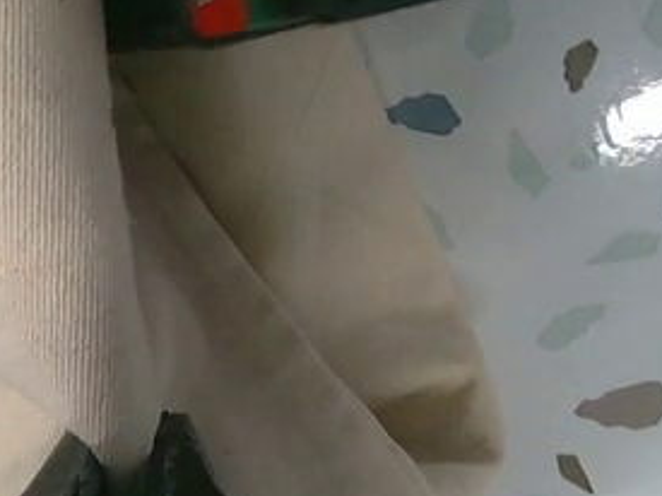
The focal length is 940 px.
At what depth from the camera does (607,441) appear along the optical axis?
0.759ft

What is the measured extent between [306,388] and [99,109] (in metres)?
0.081

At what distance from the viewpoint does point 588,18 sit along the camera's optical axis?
19.7 cm

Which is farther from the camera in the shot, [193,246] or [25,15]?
[193,246]

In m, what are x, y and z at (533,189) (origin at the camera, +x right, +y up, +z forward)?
(0.043, 0.013, 0.212)

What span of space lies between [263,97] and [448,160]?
4.3cm

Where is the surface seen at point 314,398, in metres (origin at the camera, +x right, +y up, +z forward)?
(-0.004, -0.030, 0.186)

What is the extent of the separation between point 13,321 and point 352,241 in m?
0.101

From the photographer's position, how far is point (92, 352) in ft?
0.403

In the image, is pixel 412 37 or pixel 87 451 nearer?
pixel 87 451

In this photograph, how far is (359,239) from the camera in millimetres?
214

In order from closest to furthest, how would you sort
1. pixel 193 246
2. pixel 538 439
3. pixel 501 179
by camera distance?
pixel 193 246 → pixel 501 179 → pixel 538 439

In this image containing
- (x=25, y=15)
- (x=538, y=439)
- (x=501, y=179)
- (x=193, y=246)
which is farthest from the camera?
(x=538, y=439)

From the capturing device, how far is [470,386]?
0.226m

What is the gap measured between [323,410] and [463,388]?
5.0 centimetres

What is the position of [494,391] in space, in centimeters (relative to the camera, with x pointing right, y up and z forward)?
(3.8, -3.4, 23.2)

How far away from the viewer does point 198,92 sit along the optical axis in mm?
199

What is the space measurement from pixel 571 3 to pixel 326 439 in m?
0.099

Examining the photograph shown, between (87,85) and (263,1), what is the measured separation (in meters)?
0.028

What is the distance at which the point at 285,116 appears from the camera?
0.204 metres

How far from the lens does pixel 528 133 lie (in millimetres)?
207

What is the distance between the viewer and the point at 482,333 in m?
0.227

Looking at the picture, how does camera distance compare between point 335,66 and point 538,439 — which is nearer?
point 335,66
